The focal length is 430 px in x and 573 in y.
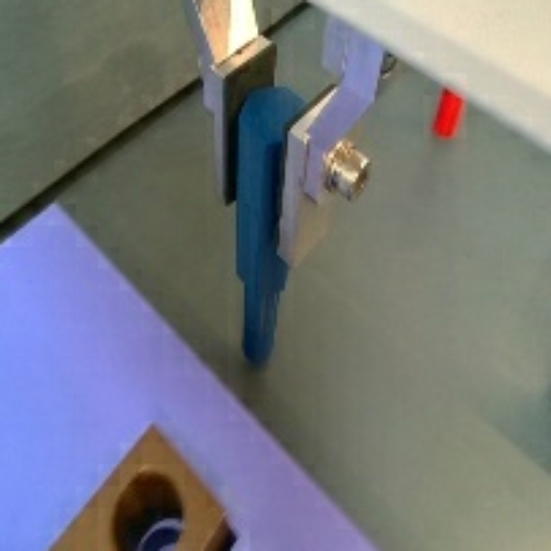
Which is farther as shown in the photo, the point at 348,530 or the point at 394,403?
the point at 394,403

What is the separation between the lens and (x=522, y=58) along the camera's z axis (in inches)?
2.39

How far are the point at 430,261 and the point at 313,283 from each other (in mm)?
68

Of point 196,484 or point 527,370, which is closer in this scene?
point 196,484

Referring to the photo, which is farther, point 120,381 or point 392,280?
point 392,280

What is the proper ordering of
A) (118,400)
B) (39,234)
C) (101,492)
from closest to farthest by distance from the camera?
(101,492) → (118,400) → (39,234)

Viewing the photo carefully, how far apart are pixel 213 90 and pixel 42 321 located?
8.8 cm

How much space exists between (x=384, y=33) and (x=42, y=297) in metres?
0.139

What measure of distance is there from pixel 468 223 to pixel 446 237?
0.058ft

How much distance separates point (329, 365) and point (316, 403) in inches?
0.70

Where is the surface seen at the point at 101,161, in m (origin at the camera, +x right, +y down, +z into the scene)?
(-0.119, -0.058, 0.283)

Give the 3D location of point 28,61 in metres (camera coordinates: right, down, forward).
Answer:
(-0.152, -0.099, 0.251)

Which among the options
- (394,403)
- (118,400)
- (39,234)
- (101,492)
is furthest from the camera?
(394,403)

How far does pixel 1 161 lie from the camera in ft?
0.789

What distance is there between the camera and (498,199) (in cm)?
27.6

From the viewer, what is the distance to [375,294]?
9.17 inches

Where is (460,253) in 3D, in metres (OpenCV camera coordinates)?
(0.105, -0.009, 0.251)

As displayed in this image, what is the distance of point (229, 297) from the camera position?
0.228 m

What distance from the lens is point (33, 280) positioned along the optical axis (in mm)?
158

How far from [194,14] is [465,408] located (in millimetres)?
169

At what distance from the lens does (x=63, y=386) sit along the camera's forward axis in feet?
0.446

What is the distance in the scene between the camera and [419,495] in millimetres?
179

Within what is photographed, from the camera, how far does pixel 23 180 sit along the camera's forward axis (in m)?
0.247
